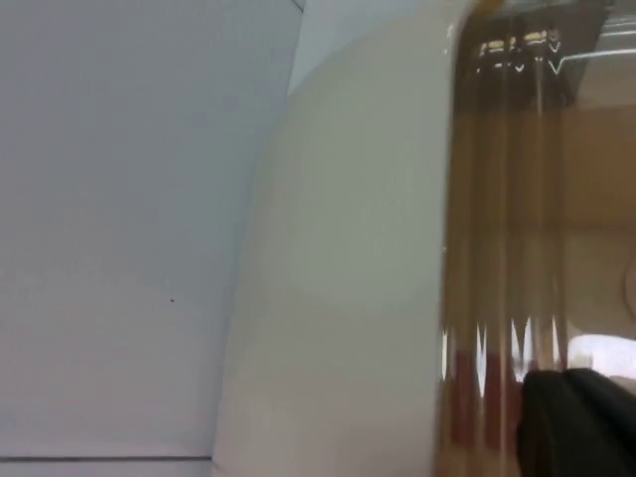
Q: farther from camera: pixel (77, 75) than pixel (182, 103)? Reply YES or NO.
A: NO
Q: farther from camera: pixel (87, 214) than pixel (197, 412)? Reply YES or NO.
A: NO
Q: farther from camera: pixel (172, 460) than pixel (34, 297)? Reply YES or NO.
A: YES
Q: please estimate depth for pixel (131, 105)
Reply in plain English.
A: Pixel (131, 105) sits about 409mm away.
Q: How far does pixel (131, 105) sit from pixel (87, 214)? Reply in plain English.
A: Roughly 80mm.
